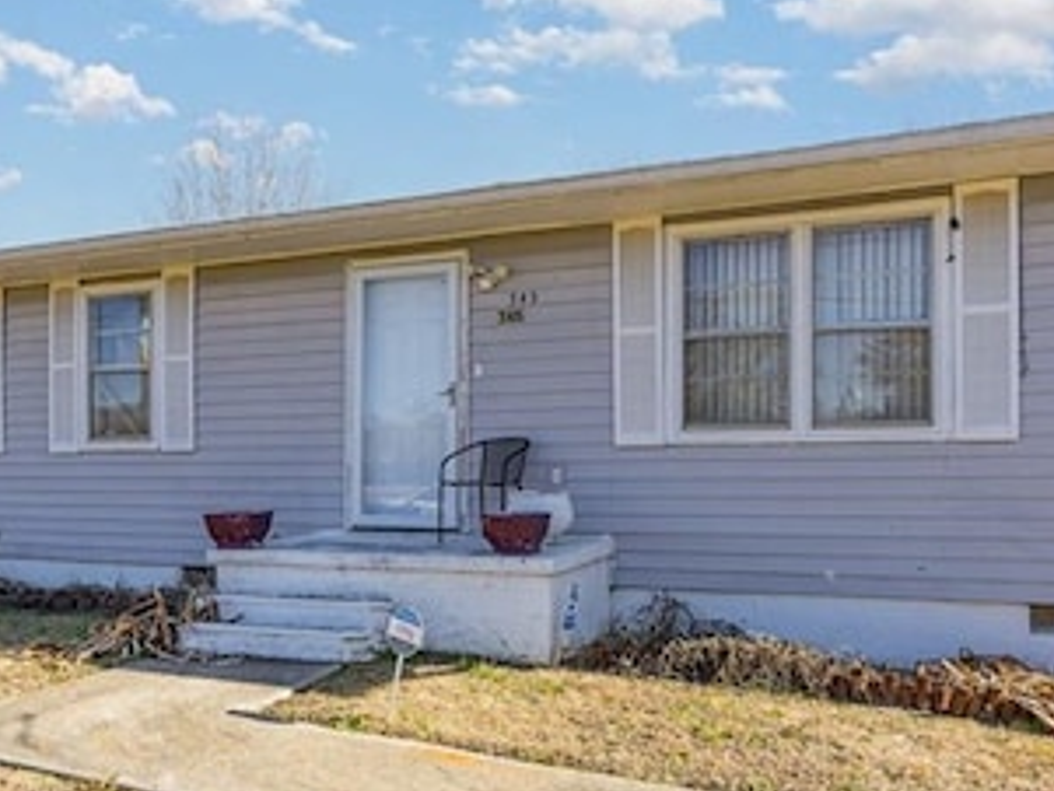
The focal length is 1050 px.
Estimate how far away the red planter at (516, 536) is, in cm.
587.1
